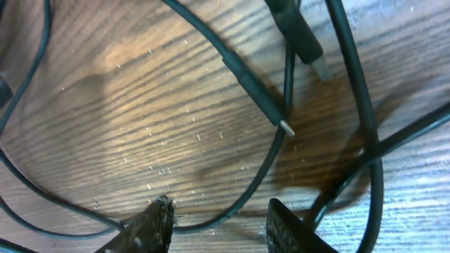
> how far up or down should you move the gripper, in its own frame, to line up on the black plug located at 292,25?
2.8 in up.
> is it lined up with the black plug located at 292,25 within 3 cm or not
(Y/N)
N
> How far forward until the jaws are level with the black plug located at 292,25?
0.4 in forward.
